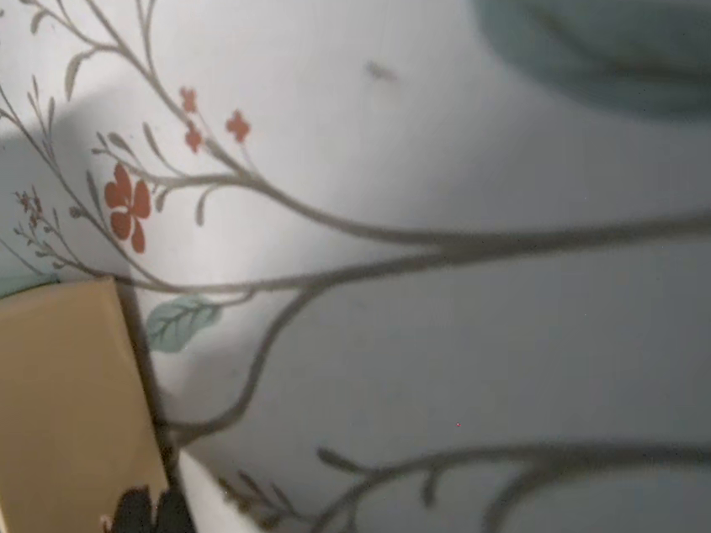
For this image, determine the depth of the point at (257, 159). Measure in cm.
7.2 cm
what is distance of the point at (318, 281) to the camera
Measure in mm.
72 mm
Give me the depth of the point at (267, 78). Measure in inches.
2.6 in
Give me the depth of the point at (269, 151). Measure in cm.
7.0 cm
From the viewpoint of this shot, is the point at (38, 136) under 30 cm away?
yes
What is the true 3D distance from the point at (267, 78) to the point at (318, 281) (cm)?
2.4 cm
